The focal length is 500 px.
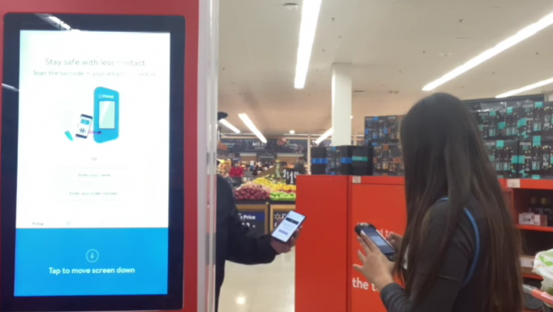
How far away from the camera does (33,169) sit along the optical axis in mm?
1380

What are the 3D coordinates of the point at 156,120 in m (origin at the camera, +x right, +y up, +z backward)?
(-0.33, 0.10, -1.38)

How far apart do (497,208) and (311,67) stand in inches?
407

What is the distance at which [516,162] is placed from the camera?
3744 mm

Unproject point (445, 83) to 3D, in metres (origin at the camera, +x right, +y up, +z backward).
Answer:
(4.76, 2.04, -13.74)

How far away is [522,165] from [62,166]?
133 inches

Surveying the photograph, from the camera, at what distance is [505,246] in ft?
4.48

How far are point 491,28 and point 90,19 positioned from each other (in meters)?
8.11

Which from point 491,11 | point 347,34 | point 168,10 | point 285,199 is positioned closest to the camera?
point 168,10

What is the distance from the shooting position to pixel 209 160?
4.71 feet

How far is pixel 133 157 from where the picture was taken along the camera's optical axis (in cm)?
139

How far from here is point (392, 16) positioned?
7652 millimetres

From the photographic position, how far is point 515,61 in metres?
10.6

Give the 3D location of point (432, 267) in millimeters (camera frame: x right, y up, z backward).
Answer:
(417, -300, -1315)

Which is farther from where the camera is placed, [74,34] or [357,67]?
[357,67]

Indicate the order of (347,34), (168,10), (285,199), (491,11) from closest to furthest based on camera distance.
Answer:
(168,10)
(491,11)
(347,34)
(285,199)

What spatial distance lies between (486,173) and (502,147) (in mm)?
2683

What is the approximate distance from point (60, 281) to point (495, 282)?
47.1 inches

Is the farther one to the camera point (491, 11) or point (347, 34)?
point (347, 34)

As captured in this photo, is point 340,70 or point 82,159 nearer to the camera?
point 82,159

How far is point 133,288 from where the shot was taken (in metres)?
1.39

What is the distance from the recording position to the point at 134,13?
4.52 ft

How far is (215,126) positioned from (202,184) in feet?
0.65
